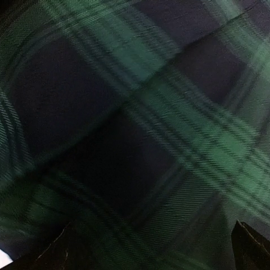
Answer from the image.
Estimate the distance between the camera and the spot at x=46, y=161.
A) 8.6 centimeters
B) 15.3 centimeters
A)
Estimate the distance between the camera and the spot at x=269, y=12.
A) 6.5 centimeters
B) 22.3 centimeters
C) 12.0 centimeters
C)
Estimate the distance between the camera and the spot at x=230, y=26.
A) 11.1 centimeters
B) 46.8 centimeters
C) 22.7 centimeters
A)
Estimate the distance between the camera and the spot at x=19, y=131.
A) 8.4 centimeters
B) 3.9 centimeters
A)
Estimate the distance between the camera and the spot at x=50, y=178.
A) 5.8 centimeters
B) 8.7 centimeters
B)
